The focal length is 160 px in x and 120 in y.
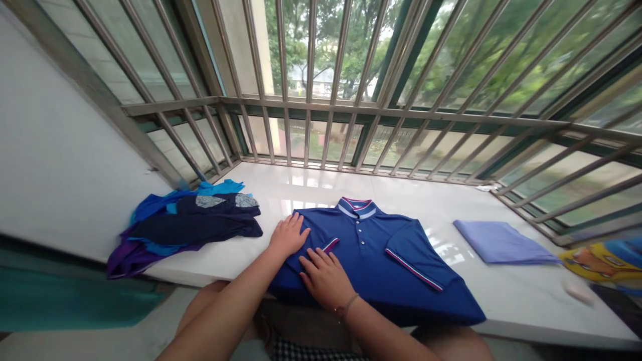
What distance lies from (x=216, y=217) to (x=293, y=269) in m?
0.323

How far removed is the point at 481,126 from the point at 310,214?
0.865m

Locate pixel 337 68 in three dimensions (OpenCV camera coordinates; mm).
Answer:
(73, -489, 538)

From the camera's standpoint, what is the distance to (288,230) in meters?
0.518

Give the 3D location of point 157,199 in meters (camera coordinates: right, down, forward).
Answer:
(-0.524, 0.103, 0.513)

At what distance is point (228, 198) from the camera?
2.008ft

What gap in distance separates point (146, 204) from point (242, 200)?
0.278 meters

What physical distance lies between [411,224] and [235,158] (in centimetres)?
100.7

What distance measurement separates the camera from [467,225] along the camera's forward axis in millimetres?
576

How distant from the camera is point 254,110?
2.663ft

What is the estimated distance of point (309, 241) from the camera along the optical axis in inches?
20.22

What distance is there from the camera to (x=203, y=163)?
740mm

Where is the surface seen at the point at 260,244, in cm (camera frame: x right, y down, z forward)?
(-17.7, 28.7, 49.3)

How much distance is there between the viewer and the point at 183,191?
595 mm

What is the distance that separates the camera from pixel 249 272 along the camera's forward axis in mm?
360

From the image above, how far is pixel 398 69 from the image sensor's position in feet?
1.754

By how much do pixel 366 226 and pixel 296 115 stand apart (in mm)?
712

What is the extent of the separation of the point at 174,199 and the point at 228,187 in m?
0.200
